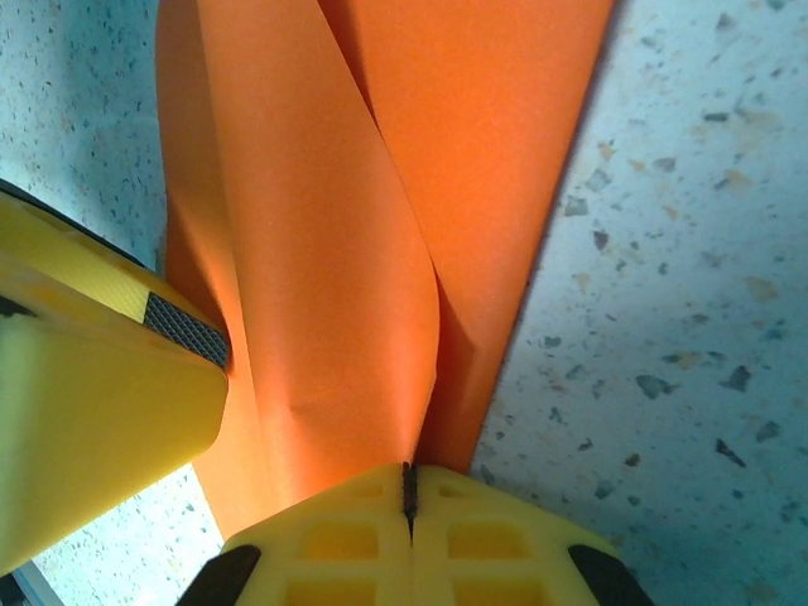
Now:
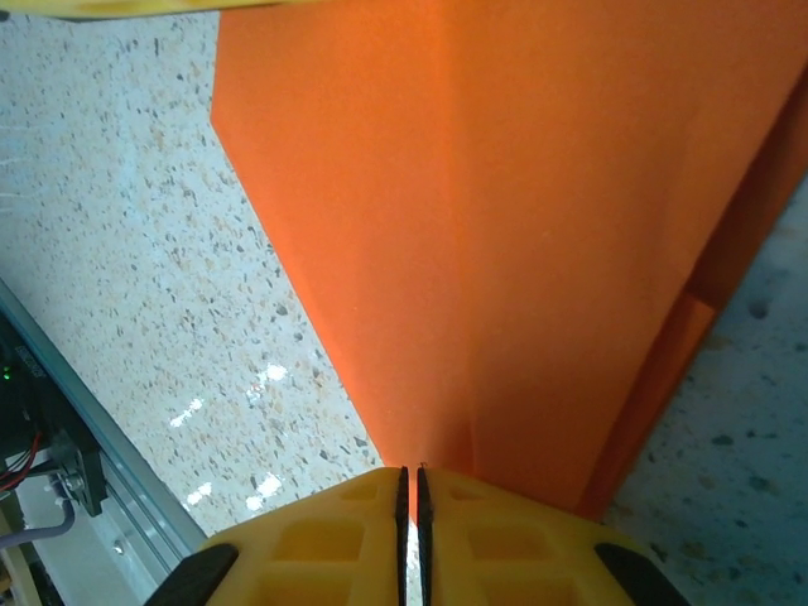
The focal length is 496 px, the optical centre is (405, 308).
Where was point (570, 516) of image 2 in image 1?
on the gripper
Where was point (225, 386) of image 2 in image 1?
[146, 558]
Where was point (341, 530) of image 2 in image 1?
on the gripper
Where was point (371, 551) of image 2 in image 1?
on the gripper
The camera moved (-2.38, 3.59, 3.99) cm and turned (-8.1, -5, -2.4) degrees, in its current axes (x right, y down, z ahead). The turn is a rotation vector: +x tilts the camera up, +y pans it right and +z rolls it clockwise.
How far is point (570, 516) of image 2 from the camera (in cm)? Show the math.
Match in image 1: it moves with the camera, so can't triangulate
Depth: about 6.9 cm
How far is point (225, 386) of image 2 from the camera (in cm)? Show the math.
Match in image 1: (146, 558)
Lens distortion: small
With the camera's turn undone = (146, 558) rotated by (8.1, 5, 2.4) degrees = (203, 459)
Shift in y = 459 - 386 = 73 px
Pixels from centre = 459 - 308 = 151 px
Depth = (focal length * move down - pixels from centre * move ahead) / shift = (496 * 3.59 - 151 * 3.99) / 73 = (1780.64 - 602.49) / 73 = 1178.15 / 73 = 16.1 cm
